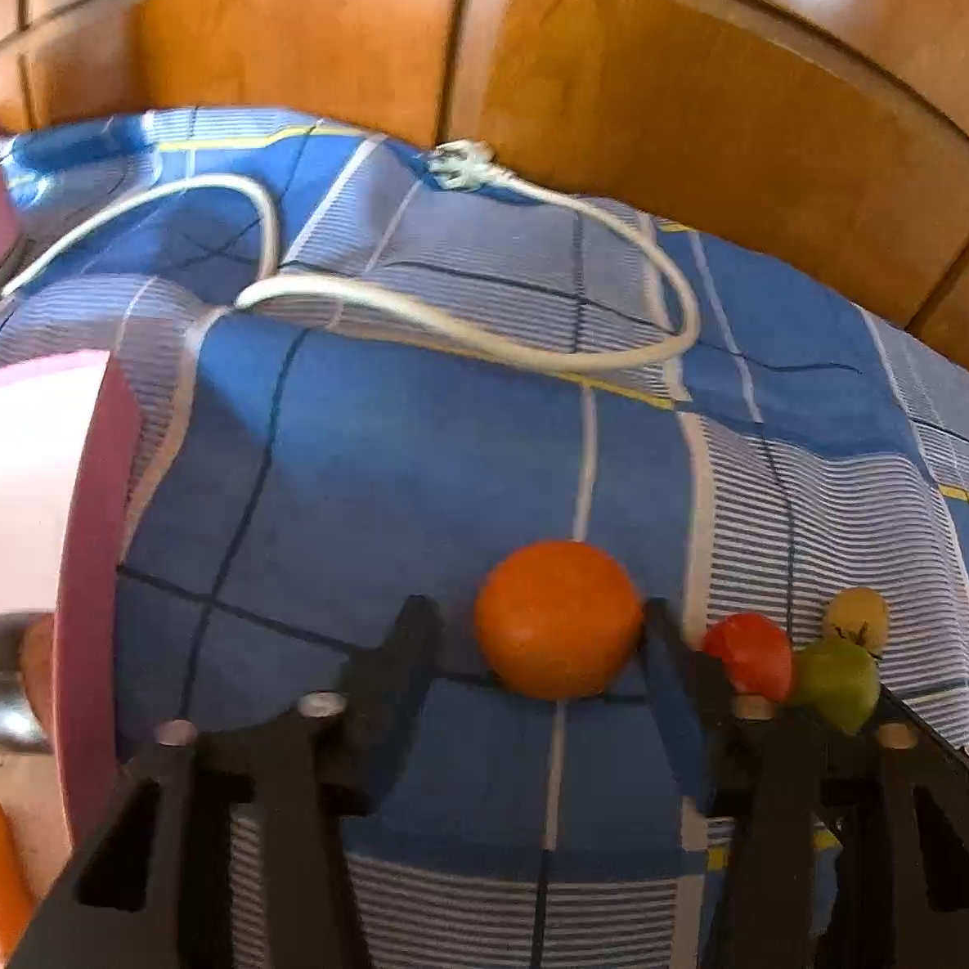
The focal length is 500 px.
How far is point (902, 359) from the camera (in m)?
0.264
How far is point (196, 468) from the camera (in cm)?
12.6
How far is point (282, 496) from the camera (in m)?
0.129
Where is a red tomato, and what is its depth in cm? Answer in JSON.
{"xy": [754, 649], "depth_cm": 12.0}
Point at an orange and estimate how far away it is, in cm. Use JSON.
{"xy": [559, 616], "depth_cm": 10.1}
